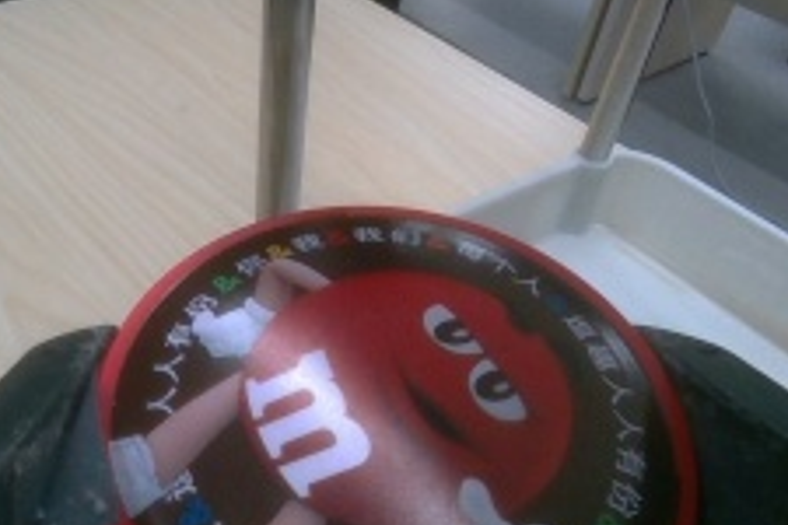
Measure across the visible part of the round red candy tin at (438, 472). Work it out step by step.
Real size ≈ 6.0 cm
Endpoints: (113, 472), (691, 472)
Size in the image = 691 - 113 = 578 px
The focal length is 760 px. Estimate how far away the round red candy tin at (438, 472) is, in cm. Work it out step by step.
Depth = focal length * real size / size in the image = 760 * 6.0 / 578 = 7.9 cm
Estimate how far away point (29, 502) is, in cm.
6.9
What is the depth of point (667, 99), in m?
1.920
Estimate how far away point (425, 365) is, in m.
0.085
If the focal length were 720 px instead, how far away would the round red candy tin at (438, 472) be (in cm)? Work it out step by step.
Depth = focal length * real size / size in the image = 720 * 6.0 / 578 = 7.5 cm
